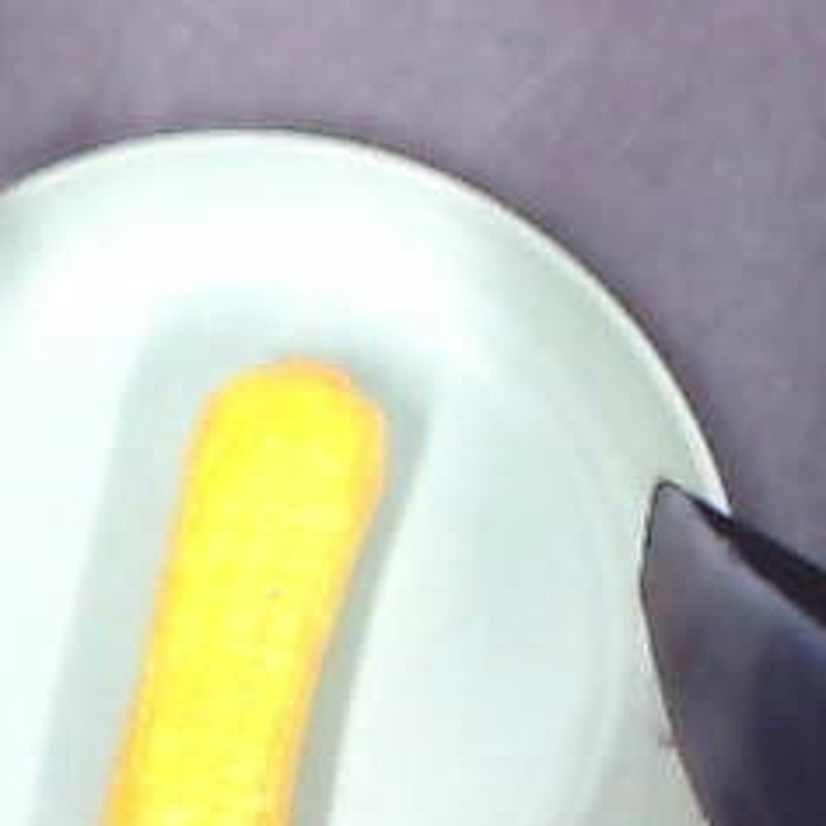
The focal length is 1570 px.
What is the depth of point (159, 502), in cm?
34.3
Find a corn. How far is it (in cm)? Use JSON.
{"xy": [288, 453], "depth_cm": 30.6}
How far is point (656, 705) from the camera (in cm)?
31.3
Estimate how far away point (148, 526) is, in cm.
34.1
